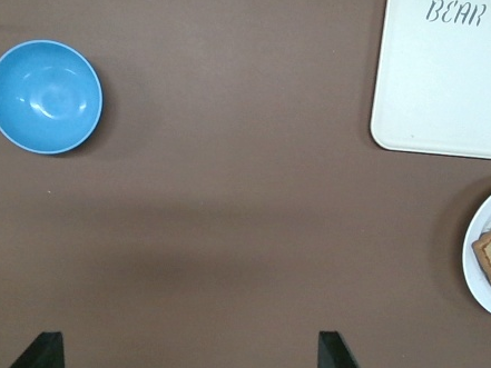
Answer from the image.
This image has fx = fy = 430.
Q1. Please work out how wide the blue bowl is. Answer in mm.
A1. About 135 mm across.

